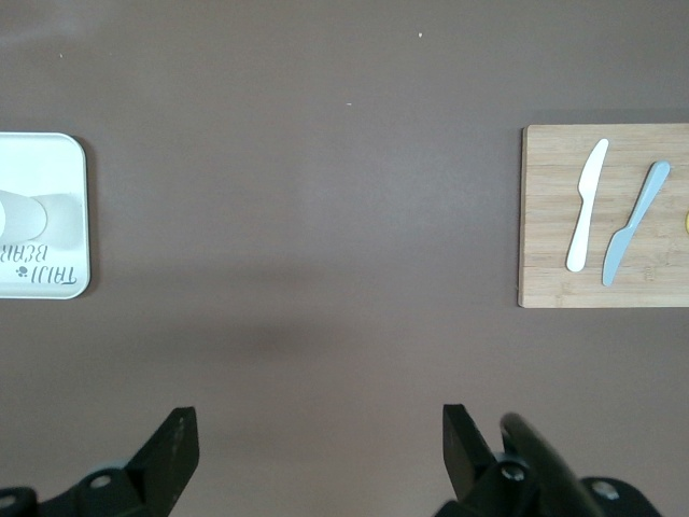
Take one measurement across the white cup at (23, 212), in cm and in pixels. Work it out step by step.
Physical size: about 5.6 cm
Opposite edges: (23, 196), (23, 240)
Size in pixels = 240 - 196 = 44 px
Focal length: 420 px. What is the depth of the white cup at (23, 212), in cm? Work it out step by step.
Distance from the camera = focal length * physical size / size in pixels = 420 * 5.6 / 44 = 53.5 cm
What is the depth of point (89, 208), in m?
0.561
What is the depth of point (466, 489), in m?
0.118
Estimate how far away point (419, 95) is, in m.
0.541
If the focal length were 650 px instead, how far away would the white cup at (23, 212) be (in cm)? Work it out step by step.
Distance from the camera = focal length * physical size / size in pixels = 650 * 5.6 / 44 = 82.7 cm
